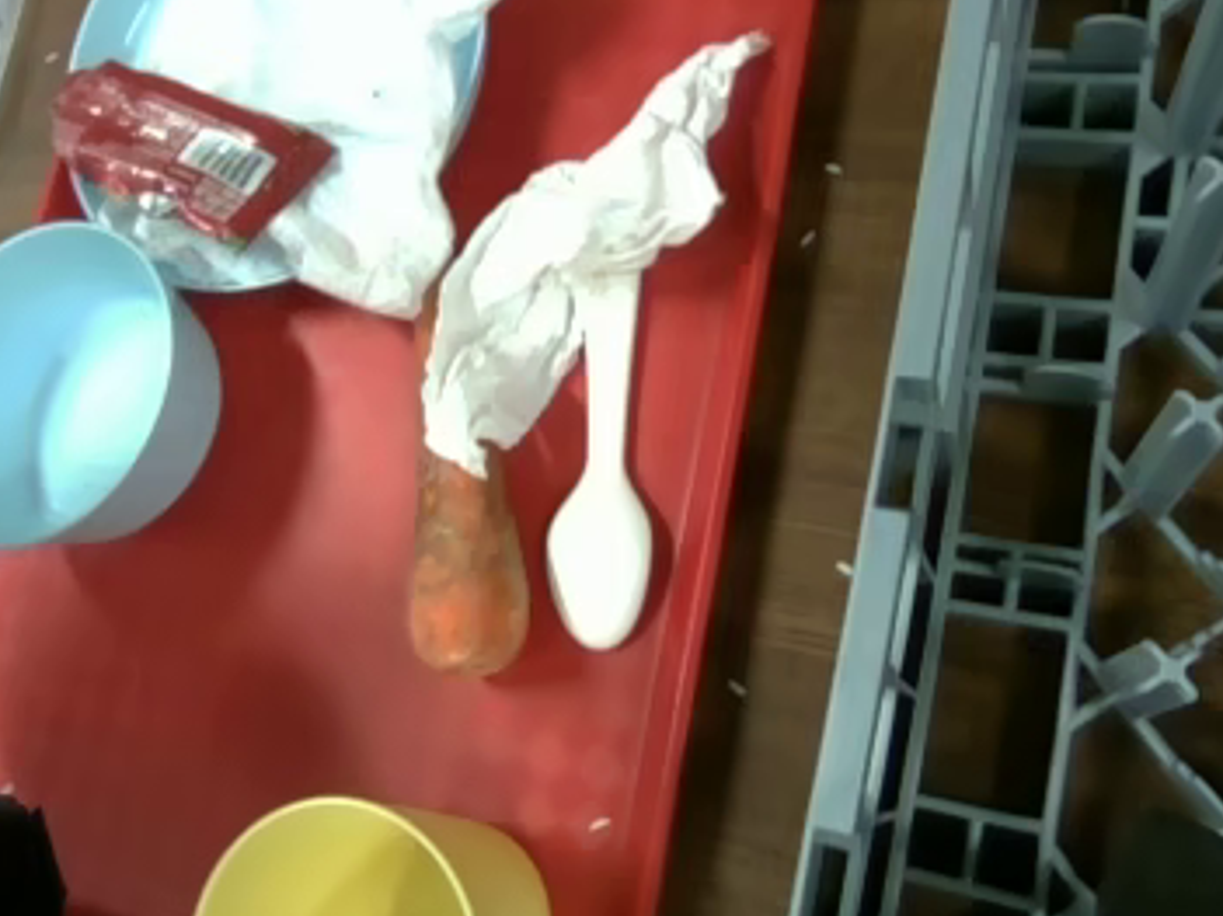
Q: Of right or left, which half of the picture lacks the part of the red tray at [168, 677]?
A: Right
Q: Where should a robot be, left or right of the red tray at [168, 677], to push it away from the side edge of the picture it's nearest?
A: Left
